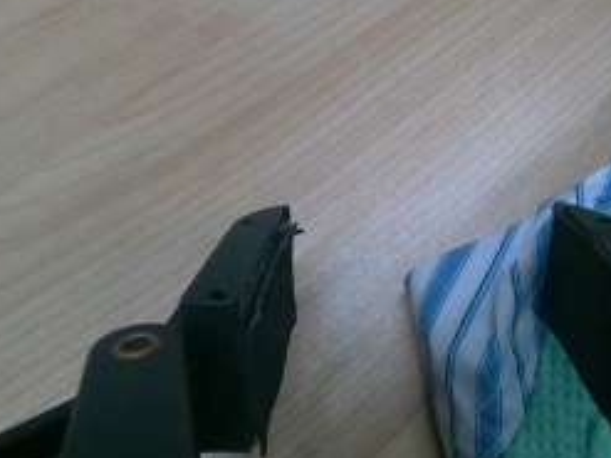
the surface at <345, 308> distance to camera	5 in
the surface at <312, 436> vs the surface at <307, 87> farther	the surface at <307, 87>
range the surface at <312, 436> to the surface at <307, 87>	3 in
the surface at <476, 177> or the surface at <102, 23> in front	the surface at <476, 177>
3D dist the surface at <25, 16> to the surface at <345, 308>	5 in
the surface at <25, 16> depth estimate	6 in
